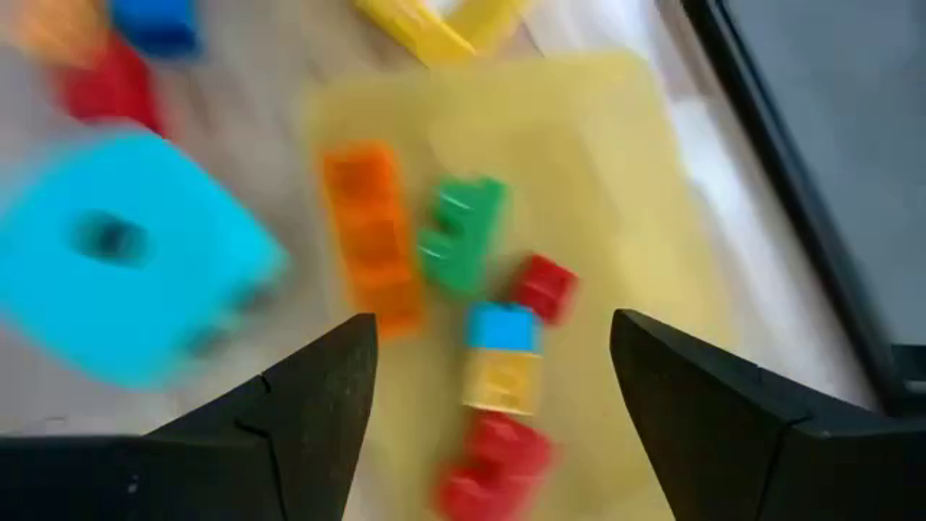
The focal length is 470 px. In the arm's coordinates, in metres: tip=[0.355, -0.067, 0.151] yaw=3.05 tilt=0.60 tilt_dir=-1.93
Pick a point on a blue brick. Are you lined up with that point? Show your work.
Blue brick: at (502, 323)
Spot straight below the gripper: (429, 355)
Error right in the image: about 0.035 m
Error up in the image: about 0.016 m
Image right, in the arm's axes = (cos(yaw), sin(yaw)) = (cos(3.05), sin(3.05)) = (-0.996, 0.091)
Image up, in the arm's axes = (-sin(yaw), cos(yaw)) = (-0.091, -0.996)
Move = error right * image right + error up * image up = 0.035 * (-0.996, 0.091) + 0.016 * (-0.091, -0.996) = (-0.036, -0.013) m
Target = tip + move = (0.355, -0.067) + (-0.036, -0.013) = (0.319, -0.080) m
Distance to move = sqrt((-0.036)^2 + (-0.013)^2) = 0.038 m
Lined up (within 0.02 m)? 0.038 >= 0.02, so no
